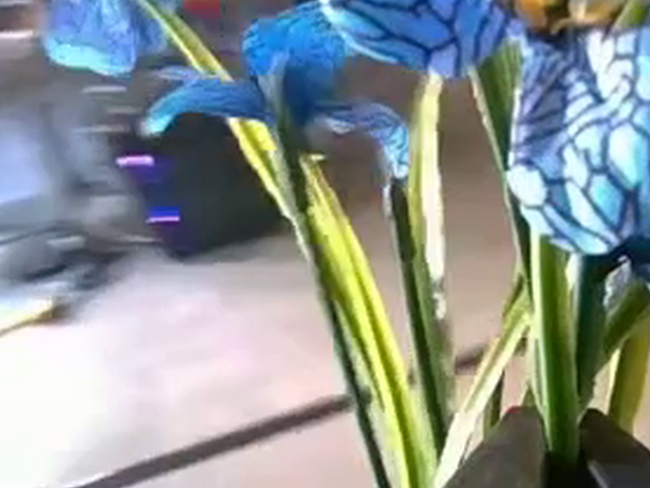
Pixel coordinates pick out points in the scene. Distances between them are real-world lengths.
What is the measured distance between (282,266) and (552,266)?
105.07 inches

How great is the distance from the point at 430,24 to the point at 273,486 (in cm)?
184.5

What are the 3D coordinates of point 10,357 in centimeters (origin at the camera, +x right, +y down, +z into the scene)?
(-101.0, 38.5, 274.2)

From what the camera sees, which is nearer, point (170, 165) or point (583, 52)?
point (583, 52)

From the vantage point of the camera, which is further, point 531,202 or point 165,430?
point 165,430

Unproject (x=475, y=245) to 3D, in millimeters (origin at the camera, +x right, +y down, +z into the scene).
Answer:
(541, 3, 2704)

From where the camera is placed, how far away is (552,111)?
3.46 inches

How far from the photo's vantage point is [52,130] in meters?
3.42

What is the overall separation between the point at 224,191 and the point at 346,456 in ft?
4.43

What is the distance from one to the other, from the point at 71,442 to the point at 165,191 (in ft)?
3.32

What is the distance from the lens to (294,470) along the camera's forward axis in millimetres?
1857

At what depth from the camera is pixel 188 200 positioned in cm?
293.5

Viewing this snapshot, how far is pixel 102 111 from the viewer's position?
2994 mm

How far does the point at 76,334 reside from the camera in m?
2.75

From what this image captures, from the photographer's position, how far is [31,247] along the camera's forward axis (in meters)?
3.35

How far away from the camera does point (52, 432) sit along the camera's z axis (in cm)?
230.6

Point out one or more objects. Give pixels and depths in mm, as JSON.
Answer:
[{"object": "blossoms", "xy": [601, 50], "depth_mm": 86}]

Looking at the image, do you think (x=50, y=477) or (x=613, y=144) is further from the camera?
(x=50, y=477)
